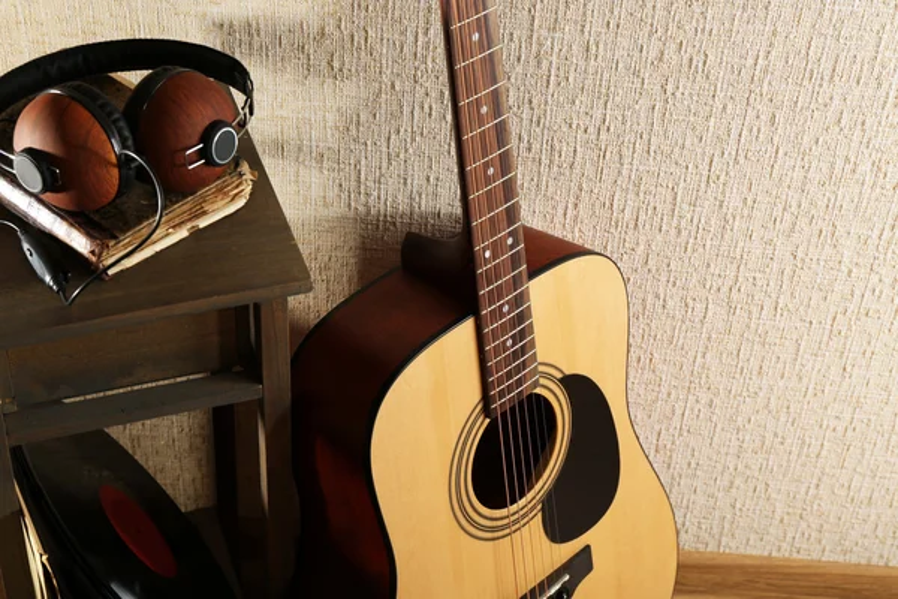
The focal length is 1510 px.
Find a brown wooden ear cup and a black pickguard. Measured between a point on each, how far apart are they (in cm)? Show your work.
Brown wooden ear cup: pixel (78, 144), depth ≈ 96.9 cm
Black pickguard: pixel (584, 464), depth ≈ 122.4 cm
Gap across the image ≈ 41.9 cm
Depth gap = 122.4 - 96.9 = 25.5 cm
Distance = sqrt(gap across the image^2 + depth gap^2) = sqrt(41.9^2 + 25.5^2) = 49.0 cm
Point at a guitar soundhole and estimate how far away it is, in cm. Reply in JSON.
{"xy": [514, 452], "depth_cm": 118.9}
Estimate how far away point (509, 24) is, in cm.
117.0
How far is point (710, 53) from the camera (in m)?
1.19
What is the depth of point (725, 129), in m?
1.23
